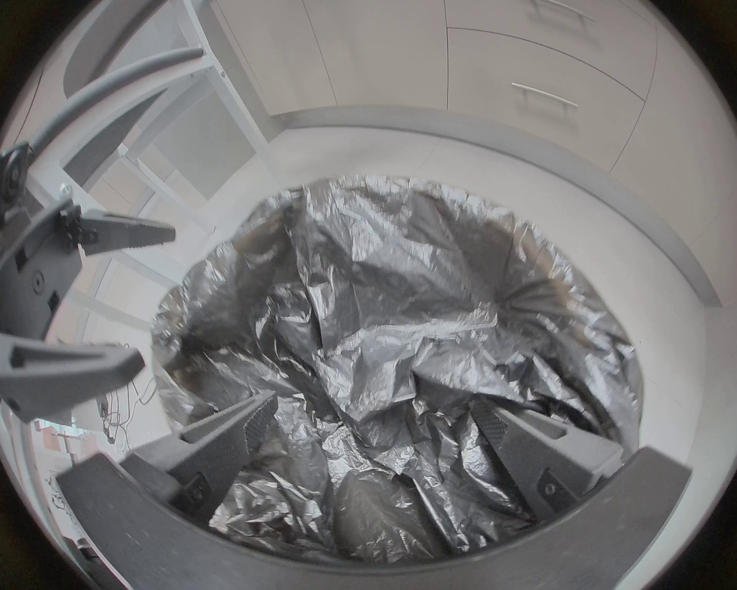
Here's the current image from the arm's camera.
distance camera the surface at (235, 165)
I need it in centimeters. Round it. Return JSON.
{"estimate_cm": 69}
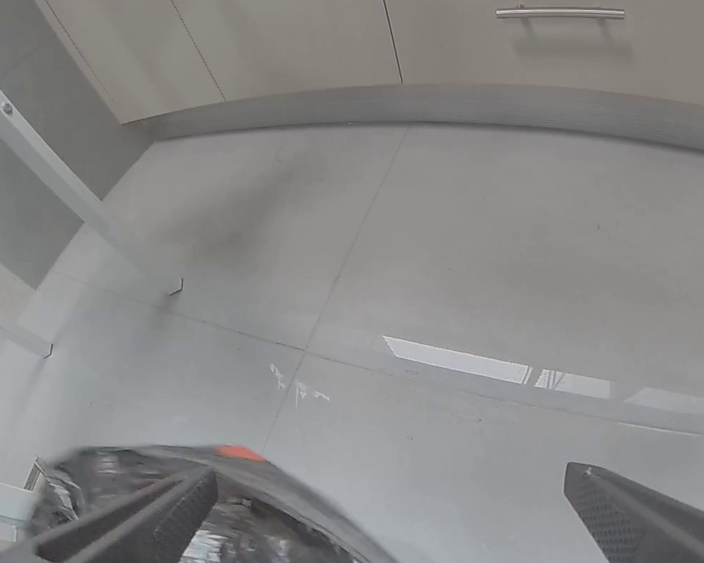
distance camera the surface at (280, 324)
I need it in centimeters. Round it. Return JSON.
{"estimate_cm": 48}
